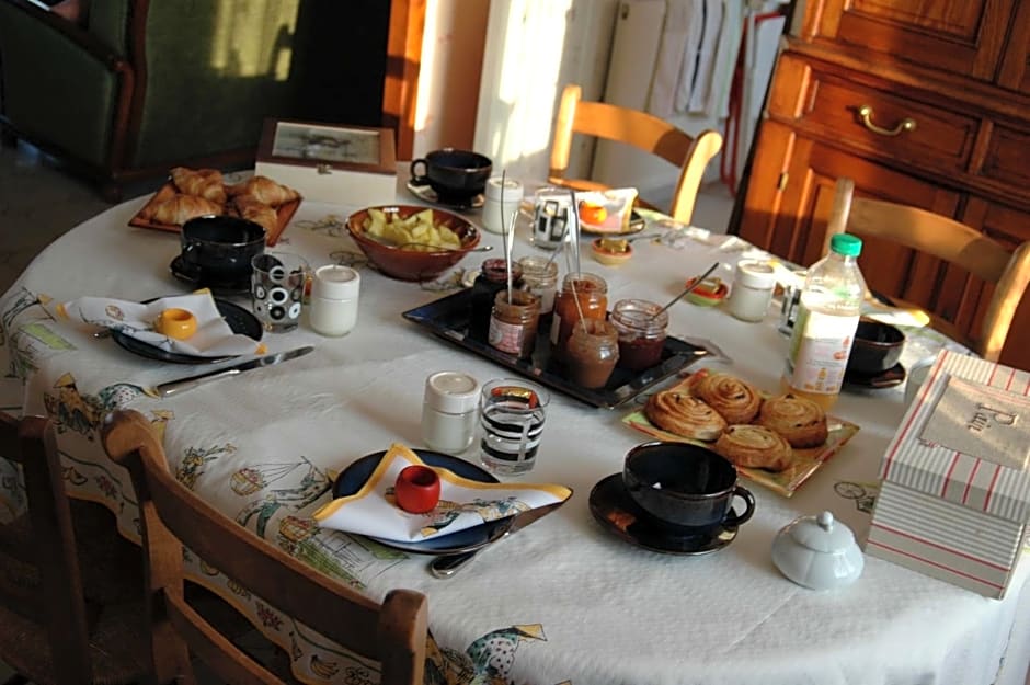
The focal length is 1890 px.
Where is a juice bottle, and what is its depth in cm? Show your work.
Pixel: (825, 323)
Endpoints: (808, 398), (847, 233)
Size in pixels = √((847 - 808)² + (398 - 233)²) = 170 px
Actual size ≈ 19.8 cm
Depth = focal length × actual size / size in pixels = 1890 × 19.8 / 170 = 220.1 cm
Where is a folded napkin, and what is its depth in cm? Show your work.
Pixel: (445, 514)
Endpoints: (313, 514), (570, 494)
Size in pixels = √((570 - 313)² + (514 - 494)²) = 258 px
Actual size ≈ 26.1 cm
Depth = focal length × actual size / size in pixels = 1890 × 26.1 / 258 = 191.2 cm
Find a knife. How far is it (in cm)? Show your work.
Pixel: (228, 372)
Endpoints: (152, 394), (313, 347)
Size in pixels = √((313 - 152)² + (394 - 347)²) = 168 px
Actual size ≈ 18.7 cm
Depth = focal length × actual size / size in pixels = 1890 × 18.7 / 168 = 210.4 cm
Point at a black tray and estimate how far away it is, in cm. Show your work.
Pixel: (541, 361)
Endpoints: (403, 315), (688, 365)
Size in pixels = √((688 - 403)² + (365 - 315)²) = 289 px
Actual size ≈ 34.7 cm
Depth = focal length × actual size / size in pixels = 1890 × 34.7 / 289 = 226.9 cm
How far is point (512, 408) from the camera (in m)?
2.025
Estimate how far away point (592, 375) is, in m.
2.183
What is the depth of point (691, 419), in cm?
211.6
